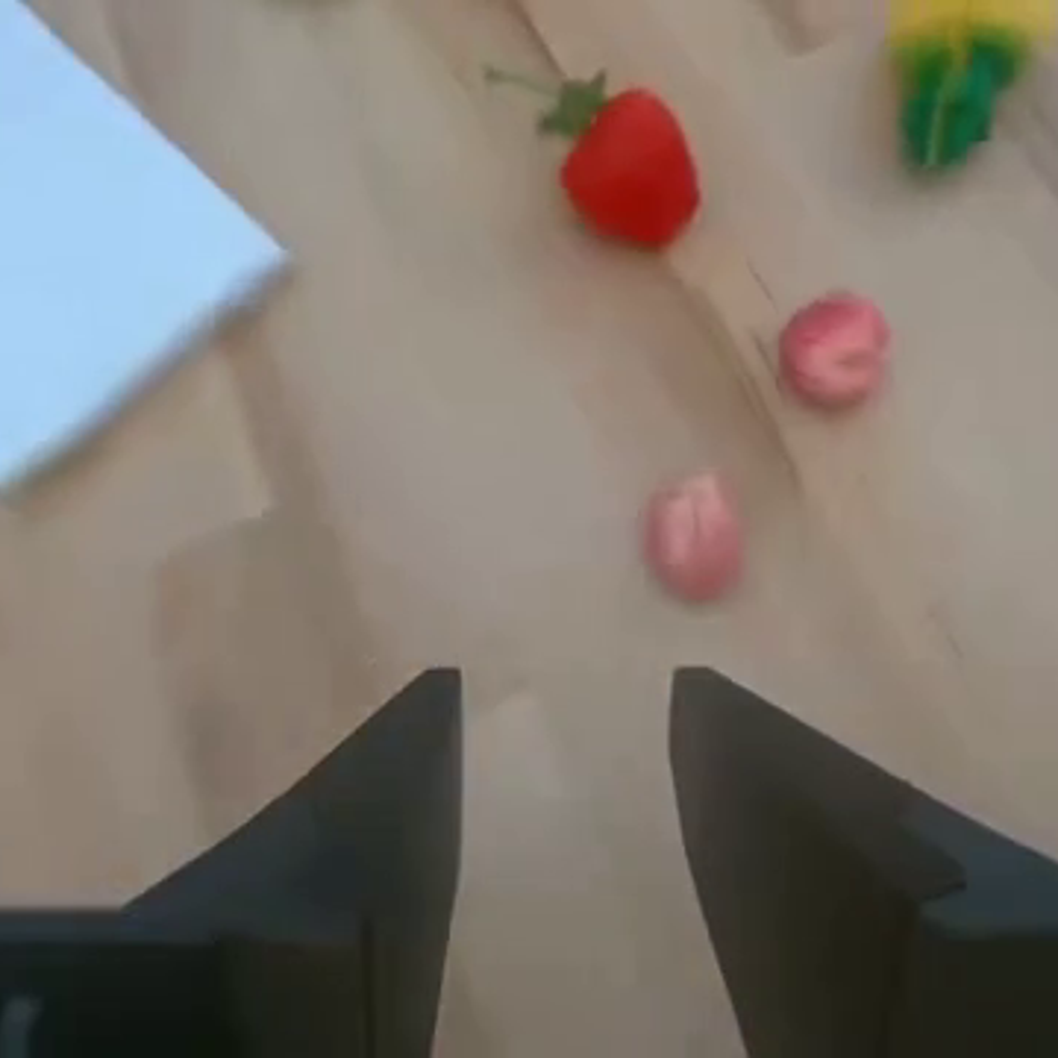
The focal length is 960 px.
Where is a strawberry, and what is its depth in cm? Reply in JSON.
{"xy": [630, 177], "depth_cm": 27.5}
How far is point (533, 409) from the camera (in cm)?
28.3
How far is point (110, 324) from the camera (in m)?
0.302
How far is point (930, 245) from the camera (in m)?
0.284
